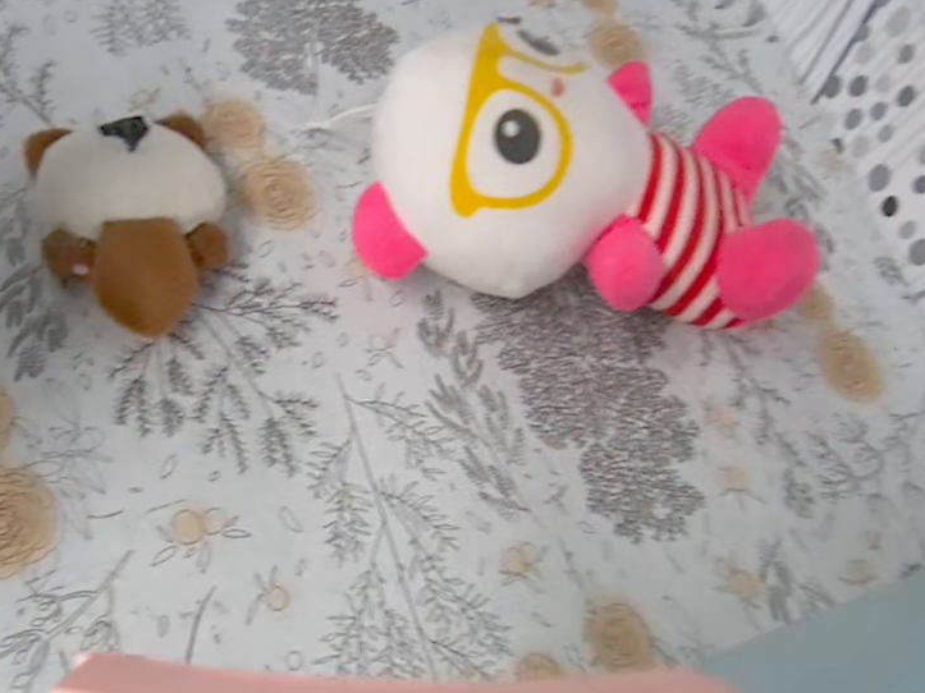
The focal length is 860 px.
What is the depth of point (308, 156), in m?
0.418
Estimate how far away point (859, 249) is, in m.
0.485
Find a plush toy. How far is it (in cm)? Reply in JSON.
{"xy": [532, 180], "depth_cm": 34.8}
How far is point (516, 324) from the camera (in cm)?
40.6
